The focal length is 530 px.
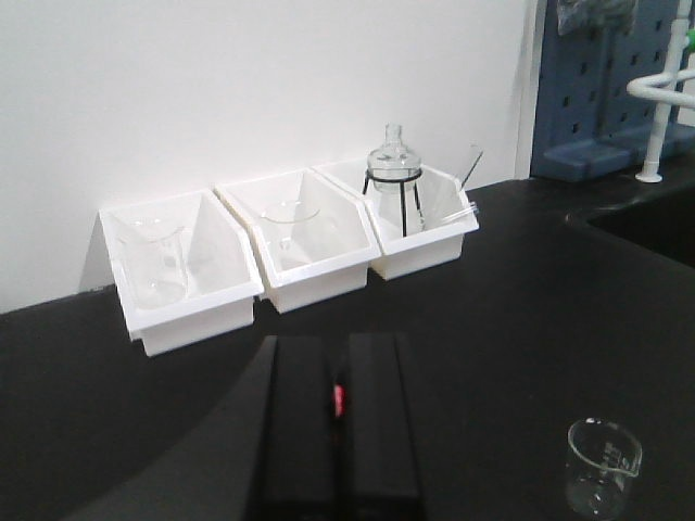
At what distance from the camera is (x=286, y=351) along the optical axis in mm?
109

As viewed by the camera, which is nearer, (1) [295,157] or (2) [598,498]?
(2) [598,498]

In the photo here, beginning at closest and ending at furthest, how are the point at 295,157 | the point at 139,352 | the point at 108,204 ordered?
1. the point at 139,352
2. the point at 108,204
3. the point at 295,157

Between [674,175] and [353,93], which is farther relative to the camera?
[674,175]

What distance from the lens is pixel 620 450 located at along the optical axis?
0.403 meters

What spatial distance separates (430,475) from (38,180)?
0.731 meters

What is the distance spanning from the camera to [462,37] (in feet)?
2.952

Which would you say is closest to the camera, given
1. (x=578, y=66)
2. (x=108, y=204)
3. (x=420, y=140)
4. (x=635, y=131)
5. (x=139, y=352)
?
(x=139, y=352)

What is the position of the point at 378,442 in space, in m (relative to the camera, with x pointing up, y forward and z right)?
(-0.031, 0.081, 0.007)

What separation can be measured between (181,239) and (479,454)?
48.8cm

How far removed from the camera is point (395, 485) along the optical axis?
74 mm

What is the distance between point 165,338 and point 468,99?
65.6 cm

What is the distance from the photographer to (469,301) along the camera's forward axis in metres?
0.680

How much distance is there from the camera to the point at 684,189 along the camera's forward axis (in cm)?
98.2

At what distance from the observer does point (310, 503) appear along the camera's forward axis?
7.5 centimetres

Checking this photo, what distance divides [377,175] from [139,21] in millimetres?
360

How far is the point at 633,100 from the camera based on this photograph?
43.71 inches

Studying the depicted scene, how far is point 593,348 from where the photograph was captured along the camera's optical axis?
0.584 meters

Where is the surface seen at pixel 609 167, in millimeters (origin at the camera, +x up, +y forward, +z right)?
(128, 1017, 517)

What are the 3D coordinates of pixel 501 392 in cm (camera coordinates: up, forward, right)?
(-15.5, 53.1, 16.4)

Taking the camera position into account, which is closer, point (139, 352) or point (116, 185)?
point (139, 352)

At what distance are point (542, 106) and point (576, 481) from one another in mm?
767

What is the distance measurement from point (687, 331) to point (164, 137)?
685mm
